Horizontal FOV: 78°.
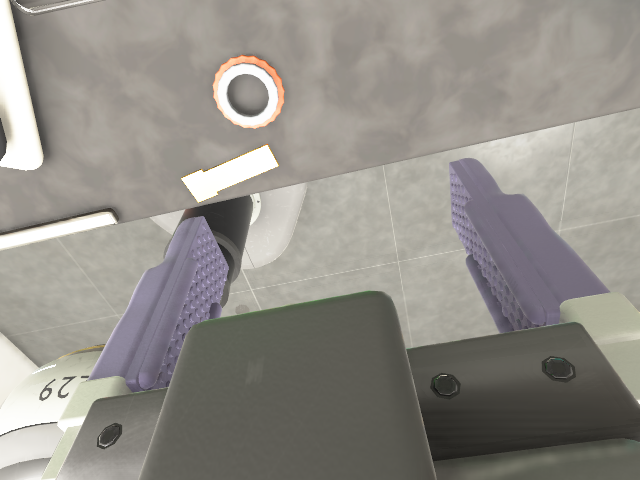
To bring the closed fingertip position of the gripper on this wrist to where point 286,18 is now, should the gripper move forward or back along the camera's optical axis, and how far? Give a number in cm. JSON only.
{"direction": "forward", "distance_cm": 21.7}

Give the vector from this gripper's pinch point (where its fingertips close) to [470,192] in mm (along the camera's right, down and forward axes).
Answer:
(44, -7, -33)

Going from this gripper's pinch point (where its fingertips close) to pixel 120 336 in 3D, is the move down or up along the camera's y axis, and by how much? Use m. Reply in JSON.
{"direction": "down", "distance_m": 0.035}

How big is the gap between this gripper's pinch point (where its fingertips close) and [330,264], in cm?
138.5

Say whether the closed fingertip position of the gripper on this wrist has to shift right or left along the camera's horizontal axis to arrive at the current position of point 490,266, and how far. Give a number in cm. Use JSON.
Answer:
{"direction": "right", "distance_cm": 4.7}

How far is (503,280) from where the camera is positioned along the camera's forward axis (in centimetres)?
10.8

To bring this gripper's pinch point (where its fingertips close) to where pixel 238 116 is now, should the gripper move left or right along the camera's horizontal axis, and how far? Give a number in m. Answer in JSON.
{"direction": "left", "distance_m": 0.090}

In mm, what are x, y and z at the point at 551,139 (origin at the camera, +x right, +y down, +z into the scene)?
(733, -318, 1251)

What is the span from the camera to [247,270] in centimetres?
155.0

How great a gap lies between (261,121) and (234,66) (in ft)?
0.193

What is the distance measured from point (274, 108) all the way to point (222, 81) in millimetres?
57

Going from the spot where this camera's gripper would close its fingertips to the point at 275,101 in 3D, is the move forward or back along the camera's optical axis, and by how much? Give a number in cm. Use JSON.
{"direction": "forward", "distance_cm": 24.9}

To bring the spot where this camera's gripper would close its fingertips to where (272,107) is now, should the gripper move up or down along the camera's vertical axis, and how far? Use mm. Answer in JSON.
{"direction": "up", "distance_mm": 130}

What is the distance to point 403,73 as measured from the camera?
406 mm

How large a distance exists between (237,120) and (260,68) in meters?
0.059

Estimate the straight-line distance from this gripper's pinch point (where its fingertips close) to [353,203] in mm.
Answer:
1231

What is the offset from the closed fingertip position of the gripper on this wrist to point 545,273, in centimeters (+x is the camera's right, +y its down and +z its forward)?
(4.8, 1.6, -6.7)

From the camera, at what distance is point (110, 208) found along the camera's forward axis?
0.490 m

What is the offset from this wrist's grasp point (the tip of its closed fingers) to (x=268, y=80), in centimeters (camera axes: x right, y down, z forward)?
(-5.5, -15.1, 23.7)

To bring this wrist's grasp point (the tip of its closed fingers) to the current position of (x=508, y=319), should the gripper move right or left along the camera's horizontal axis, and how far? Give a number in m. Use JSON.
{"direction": "right", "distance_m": 0.049}
